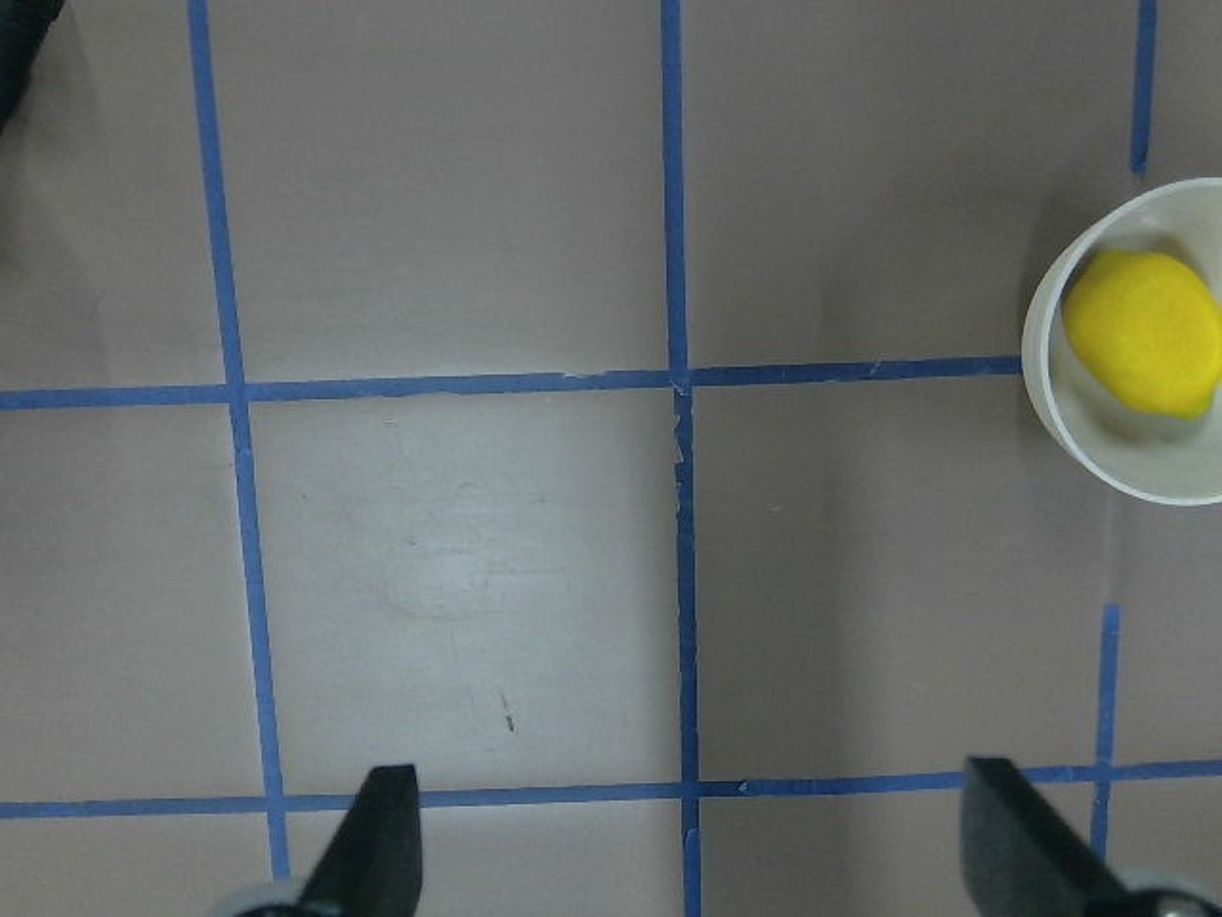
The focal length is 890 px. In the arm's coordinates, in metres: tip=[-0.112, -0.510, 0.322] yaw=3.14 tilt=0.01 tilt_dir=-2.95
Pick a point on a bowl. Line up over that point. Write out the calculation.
Bowl: at (1146, 474)
Spot straight below the gripper: (635, 500)
Error right in the picture ≈ 0.261 m
Error up in the picture ≈ 0.013 m
Picture right, in the arm's axes = (cos(yaw), sin(yaw)) = (cos(3.14), sin(3.14)) = (-1.000, 0.002)
Picture up, in the arm's axes = (-sin(yaw), cos(yaw)) = (-0.002, -1.000)
Move = error right × picture right + error up × picture up = 0.261 × (-1.000, 0.002) + 0.013 × (-0.002, -1.000) = (-0.261, -0.012) m
New position = tip + move = (-0.112, -0.510) + (-0.261, -0.012) = (-0.373, -0.522) m
Length of the move = √((-0.261)² + (-0.012)²) = 0.261 m
Lined up to begin with (within 0.02 m)? 0.261 ≥ 0.02, so no
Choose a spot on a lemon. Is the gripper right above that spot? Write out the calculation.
Lemon: at (1146, 331)
Spot straight below the gripper: (635, 500)
Error right in the picture ≈ 0.245 m
Error up in the picture ≈ 0.085 m
Picture right, in the arm's axes = (cos(yaw), sin(yaw)) = (cos(3.14), sin(3.14)) = (-1.000, 0.002)
Picture up, in the arm's axes = (-sin(yaw), cos(yaw)) = (-0.002, -1.000)
Move = error right × picture right + error up × picture up = 0.245 × (-1.000, 0.002) + 0.085 × (-0.002, -1.000) = (-0.245, -0.085) m
New position = tip + move = (-0.112, -0.510) + (-0.245, -0.085) = (-0.357, -0.595) m
Length of the move = √((-0.245)² + (-0.085)²) = 0.259 m
Lined up (within 0.02 m)? 0.259 ≥ 0.02, so no
